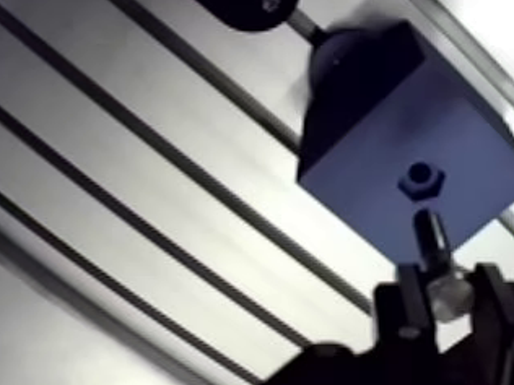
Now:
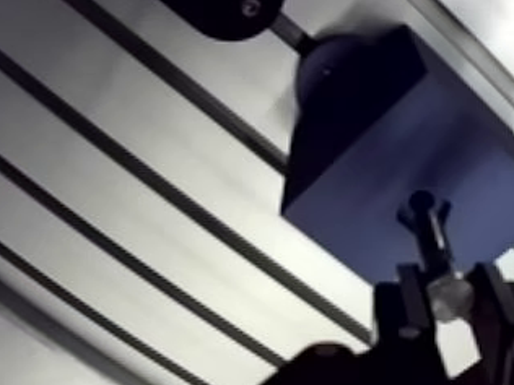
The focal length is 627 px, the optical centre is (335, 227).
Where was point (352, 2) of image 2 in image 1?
[360, 0]
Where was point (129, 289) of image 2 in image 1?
[149, 261]
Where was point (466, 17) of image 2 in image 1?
[460, 15]
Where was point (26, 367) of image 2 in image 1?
[48, 336]
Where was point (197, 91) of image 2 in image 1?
[220, 77]
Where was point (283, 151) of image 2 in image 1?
[296, 133]
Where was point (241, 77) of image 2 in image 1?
[260, 65]
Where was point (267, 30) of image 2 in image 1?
[284, 23]
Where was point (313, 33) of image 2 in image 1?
[324, 26]
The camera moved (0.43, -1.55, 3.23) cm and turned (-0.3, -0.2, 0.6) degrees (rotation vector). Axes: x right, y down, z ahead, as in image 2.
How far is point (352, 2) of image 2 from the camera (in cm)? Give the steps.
In image 1: (360, 0)
Lens distortion: too large to triangulate
Estimated depth ≈ 25.2 cm
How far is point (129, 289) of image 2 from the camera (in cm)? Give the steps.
In image 1: (149, 261)
Lens distortion: too large to triangulate
Estimated depth ≈ 33.4 cm
